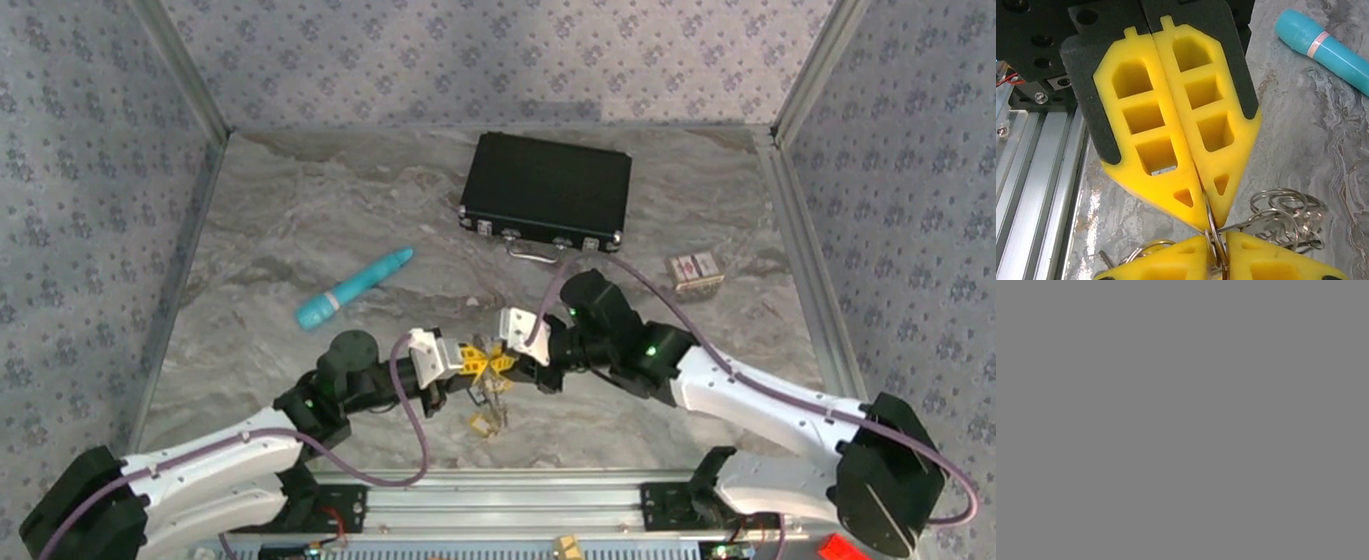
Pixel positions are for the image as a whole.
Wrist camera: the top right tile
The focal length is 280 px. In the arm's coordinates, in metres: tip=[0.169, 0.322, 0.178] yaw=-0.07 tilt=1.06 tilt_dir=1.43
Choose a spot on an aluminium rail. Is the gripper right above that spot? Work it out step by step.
Aluminium rail: at (1020, 168)
Spot straight below the gripper: (1219, 246)
Gap right in the picture ~ -0.176 m
Gap up in the picture ~ 0.113 m
Picture right, in the arm's axes = (cos(yaw), sin(yaw)) = (cos(-0.07), sin(-0.07)) = (0.998, -0.070)
Picture up, in the arm's axes = (-sin(yaw), cos(yaw)) = (0.070, 0.998)
Move = gap right * picture right + gap up * picture up = -0.176 * (0.998, -0.070) + 0.113 * (0.070, 0.998) = (-0.168, 0.125) m
New position = tip + move = (0.169, 0.322) + (-0.168, 0.125) = (0.001, 0.447) m
Length of the move = sqrt((-0.168)**2 + 0.125**2) = 0.209 m
Lined up (within 0.02 m)? 0.209 >= 0.02, so no
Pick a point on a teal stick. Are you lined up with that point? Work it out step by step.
Teal stick: at (1352, 60)
Spot straight below the gripper: (1219, 246)
Gap right in the picture ~ 0.186 m
Gap up in the picture ~ 0.255 m
Picture right, in the arm's axes = (cos(yaw), sin(yaw)) = (cos(-0.07), sin(-0.07)) = (0.998, -0.070)
Picture up, in the arm's axes = (-sin(yaw), cos(yaw)) = (0.070, 0.998)
Move = gap right * picture right + gap up * picture up = 0.186 * (0.998, -0.070) + 0.255 * (0.070, 0.998) = (0.203, 0.241) m
New position = tip + move = (0.169, 0.322) + (0.203, 0.241) = (0.372, 0.563) m
Length of the move = sqrt(0.203**2 + 0.241**2) = 0.315 m
Lined up (within 0.02 m)? 0.315 >= 0.02, so no
